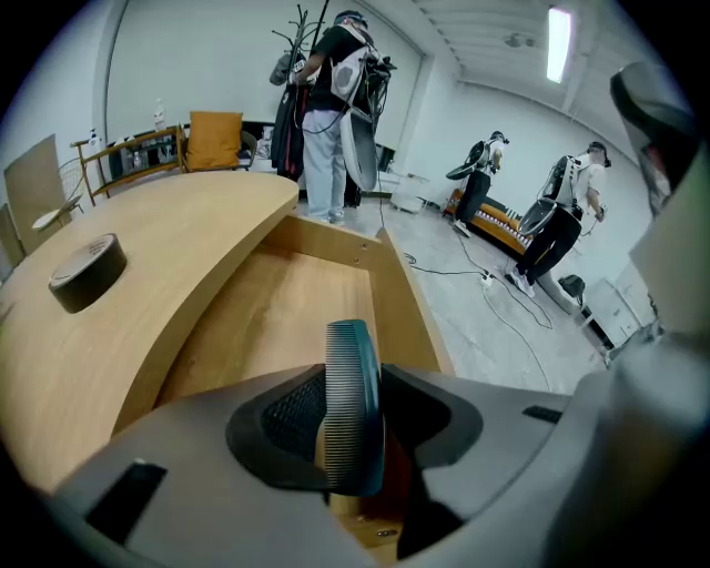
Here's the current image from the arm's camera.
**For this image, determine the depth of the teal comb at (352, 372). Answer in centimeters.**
9.5

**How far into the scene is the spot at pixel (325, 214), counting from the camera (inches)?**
41.3

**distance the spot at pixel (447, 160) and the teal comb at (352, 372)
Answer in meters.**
3.806

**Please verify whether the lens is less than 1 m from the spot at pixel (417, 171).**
no

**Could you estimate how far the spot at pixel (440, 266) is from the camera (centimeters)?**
116.4

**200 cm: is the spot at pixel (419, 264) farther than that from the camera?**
no

